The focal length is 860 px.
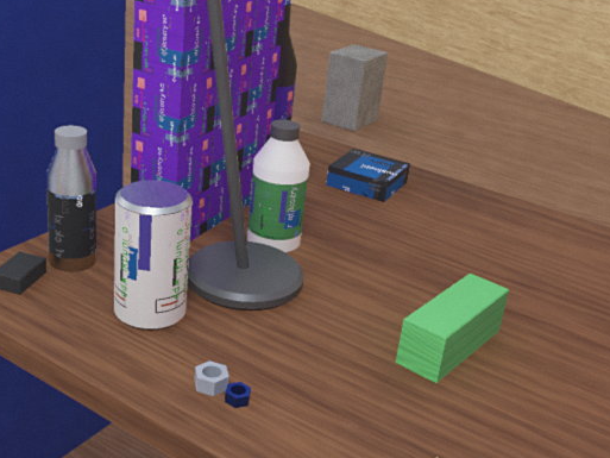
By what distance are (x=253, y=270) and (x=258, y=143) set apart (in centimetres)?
20.6

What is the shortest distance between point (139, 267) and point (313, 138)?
0.57 m

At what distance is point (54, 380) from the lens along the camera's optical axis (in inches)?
28.08

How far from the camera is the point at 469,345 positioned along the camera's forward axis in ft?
2.54

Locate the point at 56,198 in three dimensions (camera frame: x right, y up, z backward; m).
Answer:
(-0.237, 0.030, -0.801)

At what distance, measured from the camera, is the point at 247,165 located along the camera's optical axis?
987 millimetres

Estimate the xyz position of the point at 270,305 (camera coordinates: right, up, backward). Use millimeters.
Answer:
(-33, -72, -809)

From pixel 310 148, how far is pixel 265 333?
1.586 feet

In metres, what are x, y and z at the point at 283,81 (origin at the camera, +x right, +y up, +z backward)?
(-0.027, 0.184, -1.066)

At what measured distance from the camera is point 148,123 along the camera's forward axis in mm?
850

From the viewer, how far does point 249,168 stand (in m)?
0.99

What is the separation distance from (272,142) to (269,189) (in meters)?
0.05

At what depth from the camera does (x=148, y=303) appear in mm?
744

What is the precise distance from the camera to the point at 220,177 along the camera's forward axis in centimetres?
93.8

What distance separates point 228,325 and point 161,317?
0.07 metres

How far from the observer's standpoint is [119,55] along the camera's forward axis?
1.42m

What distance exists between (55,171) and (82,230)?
0.06 metres

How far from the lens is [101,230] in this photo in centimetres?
92.2
